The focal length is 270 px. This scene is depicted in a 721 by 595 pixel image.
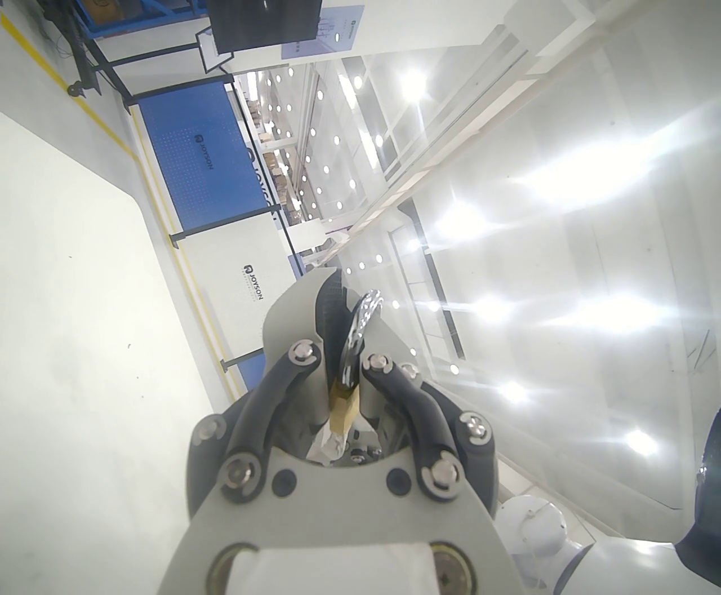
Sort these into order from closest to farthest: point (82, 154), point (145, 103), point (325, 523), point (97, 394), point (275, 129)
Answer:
1. point (325, 523)
2. point (97, 394)
3. point (82, 154)
4. point (145, 103)
5. point (275, 129)

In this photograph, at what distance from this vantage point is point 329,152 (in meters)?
7.448

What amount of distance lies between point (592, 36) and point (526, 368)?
5.562 metres

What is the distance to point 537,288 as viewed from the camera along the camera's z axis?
492.0 centimetres

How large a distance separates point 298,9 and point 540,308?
18.278ft

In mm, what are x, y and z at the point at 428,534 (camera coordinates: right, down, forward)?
(20, 62, 67)

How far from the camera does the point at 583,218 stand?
404.1 centimetres

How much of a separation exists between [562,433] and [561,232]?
4094 millimetres

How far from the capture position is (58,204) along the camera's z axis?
0.297m

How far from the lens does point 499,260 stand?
17.501ft

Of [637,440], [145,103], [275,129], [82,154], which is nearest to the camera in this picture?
[82,154]

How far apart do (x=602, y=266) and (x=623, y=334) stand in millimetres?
1157

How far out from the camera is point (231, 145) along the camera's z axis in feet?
9.240

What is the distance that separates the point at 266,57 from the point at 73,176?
326.6cm

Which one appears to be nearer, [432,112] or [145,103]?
[145,103]

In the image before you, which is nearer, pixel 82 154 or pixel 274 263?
pixel 82 154

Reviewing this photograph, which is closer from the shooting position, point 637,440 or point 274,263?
point 274,263

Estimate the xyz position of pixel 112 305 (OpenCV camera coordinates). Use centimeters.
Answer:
(-32.3, 1.2, 35.1)

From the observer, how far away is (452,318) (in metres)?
6.780

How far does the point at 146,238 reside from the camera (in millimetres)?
533

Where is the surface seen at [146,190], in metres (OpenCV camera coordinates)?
(-2.011, -1.051, 2.563)

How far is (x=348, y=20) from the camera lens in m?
2.540

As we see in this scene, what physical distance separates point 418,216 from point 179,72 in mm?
5326
